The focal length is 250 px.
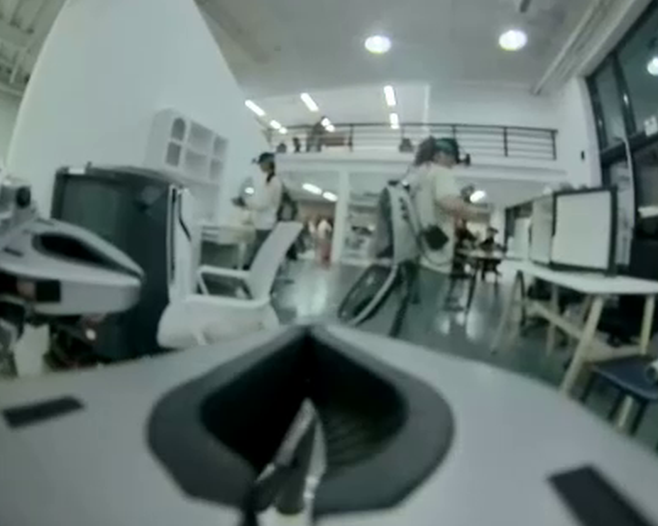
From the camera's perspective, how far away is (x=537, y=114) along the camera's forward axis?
424.8cm

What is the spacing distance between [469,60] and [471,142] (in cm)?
201.5

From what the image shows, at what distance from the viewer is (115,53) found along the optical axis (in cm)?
125.7

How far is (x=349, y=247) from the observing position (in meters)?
6.51

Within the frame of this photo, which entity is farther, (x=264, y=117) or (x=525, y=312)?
(x=264, y=117)

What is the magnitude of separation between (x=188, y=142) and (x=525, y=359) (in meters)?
3.71

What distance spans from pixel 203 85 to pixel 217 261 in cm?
224.9

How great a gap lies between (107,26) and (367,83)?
6.16m

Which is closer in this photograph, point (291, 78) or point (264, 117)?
point (291, 78)

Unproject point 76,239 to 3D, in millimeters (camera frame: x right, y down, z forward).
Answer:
(-189, -7, 141)

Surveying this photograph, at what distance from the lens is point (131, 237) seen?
0.95 meters

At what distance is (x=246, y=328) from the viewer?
1.02m

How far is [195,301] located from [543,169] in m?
6.37

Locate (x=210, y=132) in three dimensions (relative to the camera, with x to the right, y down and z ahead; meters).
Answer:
(-1.397, -1.486, 2.498)

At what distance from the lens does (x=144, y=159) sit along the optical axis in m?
2.03

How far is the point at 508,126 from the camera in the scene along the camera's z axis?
4.52 metres

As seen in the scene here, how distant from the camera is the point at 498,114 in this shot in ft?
14.94

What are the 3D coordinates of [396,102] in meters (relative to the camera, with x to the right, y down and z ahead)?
(1.939, -4.263, 5.871)

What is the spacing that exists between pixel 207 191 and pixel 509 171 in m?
5.68

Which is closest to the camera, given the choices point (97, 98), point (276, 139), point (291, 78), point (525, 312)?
point (97, 98)

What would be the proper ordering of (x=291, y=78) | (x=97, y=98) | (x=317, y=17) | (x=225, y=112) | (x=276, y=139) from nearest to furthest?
(x=97, y=98) < (x=225, y=112) < (x=317, y=17) < (x=291, y=78) < (x=276, y=139)

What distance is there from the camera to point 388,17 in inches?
143.94
